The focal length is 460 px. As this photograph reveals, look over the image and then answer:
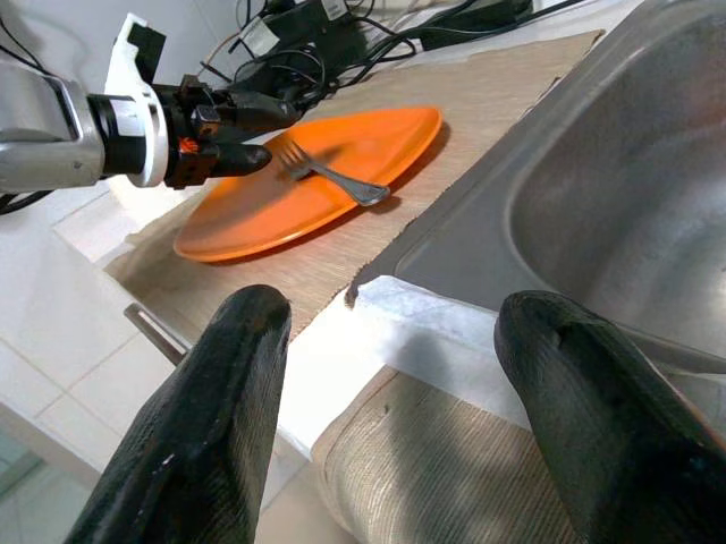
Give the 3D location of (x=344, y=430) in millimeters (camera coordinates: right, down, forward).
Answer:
(-7, 59, 161)

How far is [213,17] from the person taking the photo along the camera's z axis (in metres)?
0.799

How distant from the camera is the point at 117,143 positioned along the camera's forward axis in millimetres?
282

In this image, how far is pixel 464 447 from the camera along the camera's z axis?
136 millimetres

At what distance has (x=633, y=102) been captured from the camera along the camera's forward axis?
34.9 cm

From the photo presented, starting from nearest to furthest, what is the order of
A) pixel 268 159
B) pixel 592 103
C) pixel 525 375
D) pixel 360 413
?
pixel 525 375 → pixel 360 413 → pixel 592 103 → pixel 268 159

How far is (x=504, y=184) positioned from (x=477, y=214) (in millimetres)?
32

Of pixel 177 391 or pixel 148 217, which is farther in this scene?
pixel 148 217

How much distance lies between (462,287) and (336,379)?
70 millimetres

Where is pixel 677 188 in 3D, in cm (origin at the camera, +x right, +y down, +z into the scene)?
(27.9, -6.7, 39.9)

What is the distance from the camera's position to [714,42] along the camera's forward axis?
1.139 feet

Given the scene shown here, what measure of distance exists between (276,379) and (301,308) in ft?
0.485

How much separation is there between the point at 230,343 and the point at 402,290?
0.483 ft

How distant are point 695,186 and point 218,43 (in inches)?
30.21

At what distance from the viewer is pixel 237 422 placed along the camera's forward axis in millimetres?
62

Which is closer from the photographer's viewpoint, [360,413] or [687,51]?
[360,413]

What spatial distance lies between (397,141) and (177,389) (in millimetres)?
326

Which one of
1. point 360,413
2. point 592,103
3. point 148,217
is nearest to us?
point 360,413

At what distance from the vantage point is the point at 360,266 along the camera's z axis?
0.252 m

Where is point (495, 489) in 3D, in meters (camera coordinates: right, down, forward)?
(0.036, 0.061, 0.123)

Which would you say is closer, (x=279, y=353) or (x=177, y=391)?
(x=177, y=391)

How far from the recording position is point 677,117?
0.370 metres

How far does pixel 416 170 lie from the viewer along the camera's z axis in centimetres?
32.5
